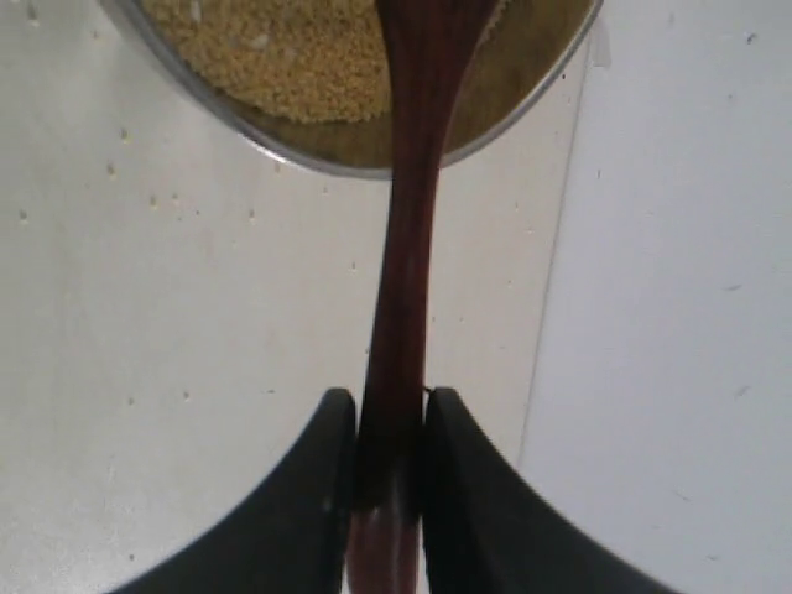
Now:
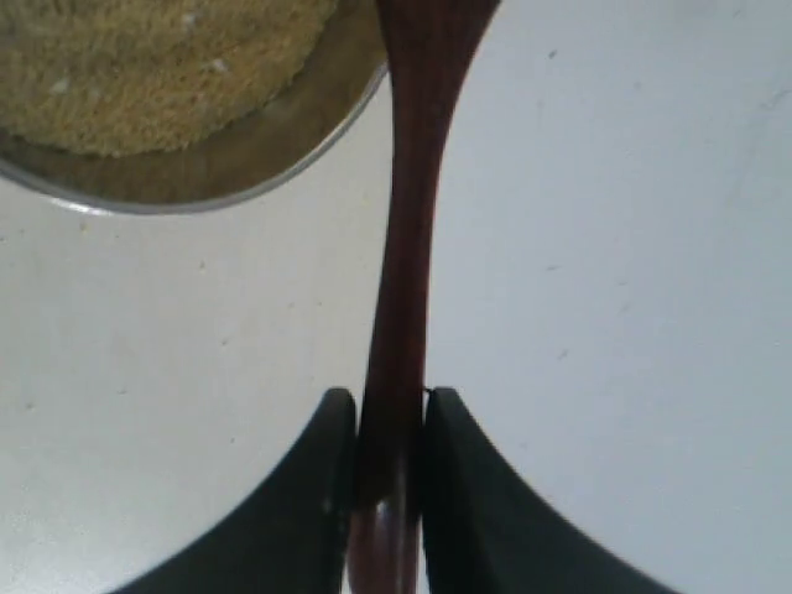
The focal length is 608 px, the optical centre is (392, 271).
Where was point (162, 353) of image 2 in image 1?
[308, 352]
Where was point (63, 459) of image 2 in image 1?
[208, 455]
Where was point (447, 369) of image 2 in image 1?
[590, 399]
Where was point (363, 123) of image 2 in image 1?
[518, 123]
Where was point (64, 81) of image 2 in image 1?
[265, 35]
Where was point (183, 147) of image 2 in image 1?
[365, 120]
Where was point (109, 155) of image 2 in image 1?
[298, 120]
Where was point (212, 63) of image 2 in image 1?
hidden
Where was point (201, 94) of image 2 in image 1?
[385, 64]
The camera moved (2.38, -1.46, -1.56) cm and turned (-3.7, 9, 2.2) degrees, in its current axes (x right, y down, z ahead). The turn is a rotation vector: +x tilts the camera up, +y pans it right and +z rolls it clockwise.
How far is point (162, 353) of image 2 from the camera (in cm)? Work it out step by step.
Match in image 1: (308, 352)
Lens distortion: small
With the camera's turn undone = (308, 352) rotated by (3.7, -9, -2.2) degrees = (211, 319)
Parallax in x = 211 - 162 = 49 px
Pixels from centre = 211 - 392 = -181 px
Depth = (focal length * move right - pixels from centre * move ahead) / parallax = (608 * 2.38 - (-181) * (-1.56)) / 49 = (1447.04 - 282.36) / 49 = 1164.68 / 49 = 23.8 cm
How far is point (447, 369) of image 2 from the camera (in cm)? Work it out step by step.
Match in image 1: (590, 399)
Lens distortion: small
With the camera's turn undone = (590, 399) rotated by (3.7, -9, -2.2) degrees = (491, 349)
Parallax in x = 491 - 447 = 44 px
Pixels from centre = 491 - 392 = 99 px
Depth = (focal length * move right - pixels from centre * move ahead) / parallax = (608 * 2.38 - 99 * (-1.56)) / 44 = (1447.04 - (-154.44)) / 44 = 1601.48 / 44 = 36.4 cm
